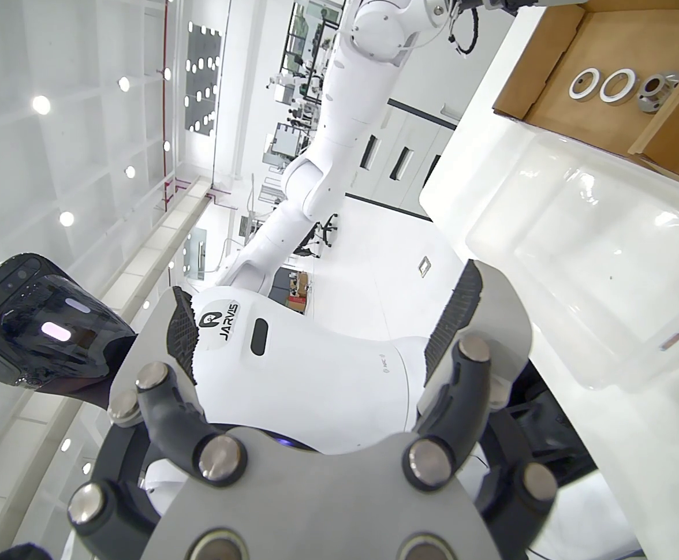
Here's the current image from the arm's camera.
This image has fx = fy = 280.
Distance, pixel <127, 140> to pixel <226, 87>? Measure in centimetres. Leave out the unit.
187.2
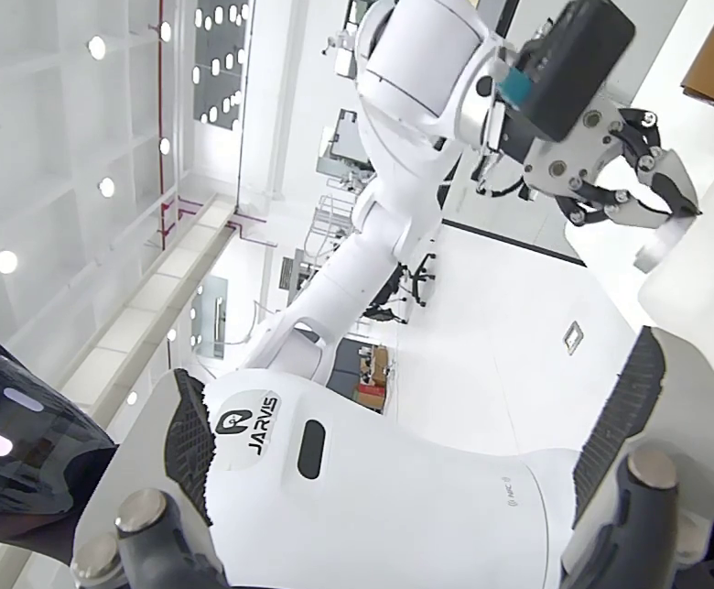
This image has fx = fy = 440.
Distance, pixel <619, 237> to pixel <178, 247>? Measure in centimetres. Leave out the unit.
603.7
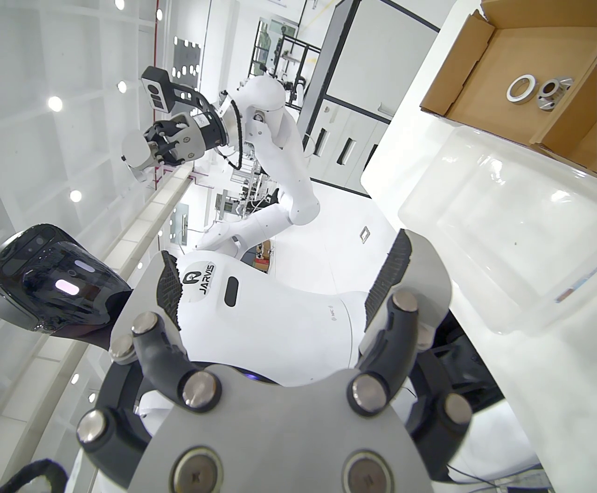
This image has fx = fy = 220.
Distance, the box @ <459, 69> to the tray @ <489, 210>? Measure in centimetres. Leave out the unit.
34.4
